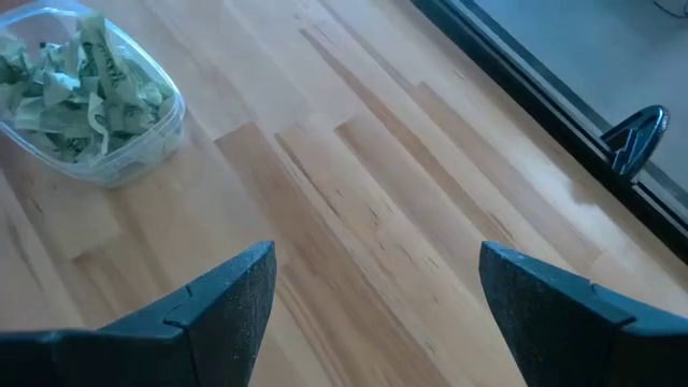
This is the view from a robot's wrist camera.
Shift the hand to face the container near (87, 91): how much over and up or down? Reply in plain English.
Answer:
That's 18.6 centimeters left and 3.9 centimeters up.
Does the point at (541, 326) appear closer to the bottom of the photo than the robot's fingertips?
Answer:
Yes.
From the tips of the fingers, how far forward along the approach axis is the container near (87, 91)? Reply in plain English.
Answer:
About 14.3 centimeters.
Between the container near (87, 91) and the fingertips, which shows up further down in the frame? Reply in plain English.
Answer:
The fingertips are further down in the frame.
